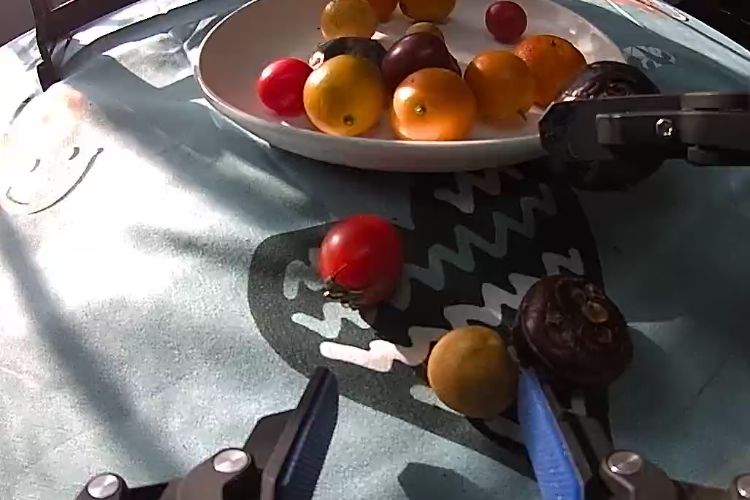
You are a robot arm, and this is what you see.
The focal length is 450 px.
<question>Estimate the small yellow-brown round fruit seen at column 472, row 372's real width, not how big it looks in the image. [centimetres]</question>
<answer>2.5 cm</answer>
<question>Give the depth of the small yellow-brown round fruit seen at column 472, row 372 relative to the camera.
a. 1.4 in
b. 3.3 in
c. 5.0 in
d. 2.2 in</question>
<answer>c.</answer>
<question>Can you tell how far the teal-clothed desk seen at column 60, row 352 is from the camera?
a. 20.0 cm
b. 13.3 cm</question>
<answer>b.</answer>
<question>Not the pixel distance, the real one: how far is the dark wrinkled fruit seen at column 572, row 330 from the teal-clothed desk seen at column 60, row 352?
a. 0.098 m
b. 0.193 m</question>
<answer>b.</answer>
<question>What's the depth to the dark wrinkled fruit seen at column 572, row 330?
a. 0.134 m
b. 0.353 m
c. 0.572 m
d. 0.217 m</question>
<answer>a.</answer>
